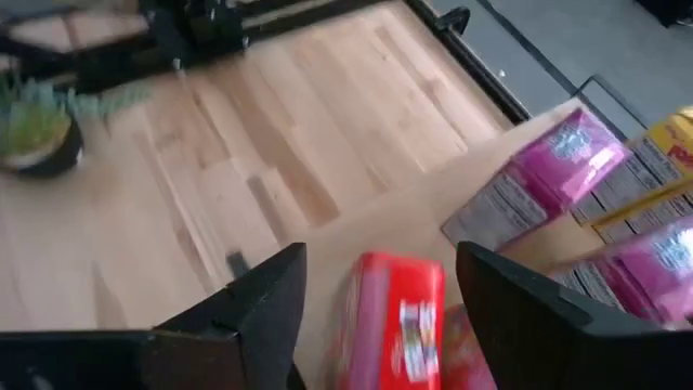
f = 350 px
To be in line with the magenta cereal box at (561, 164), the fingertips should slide 11 centimeters to the right.
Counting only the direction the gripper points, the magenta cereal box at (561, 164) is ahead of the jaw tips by 9 centimeters.
